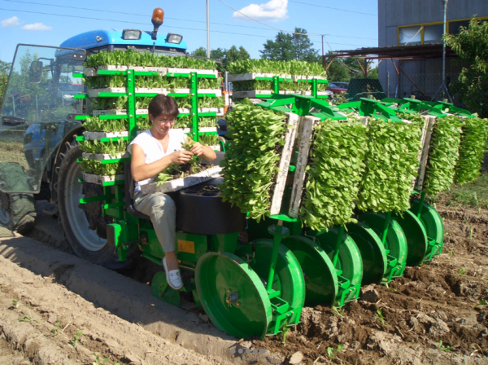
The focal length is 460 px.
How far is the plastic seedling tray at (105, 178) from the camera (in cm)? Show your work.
Edge pixels: (82, 177), (123, 179)
True size: about 38.1 cm
Size in the image = sqrt((123 - 82)^2 + (179 - 177)^2) = 41 px
Distance from the camera = focal length * true size / size in the image = 460 * 38.1 / 41 = 427.5 cm
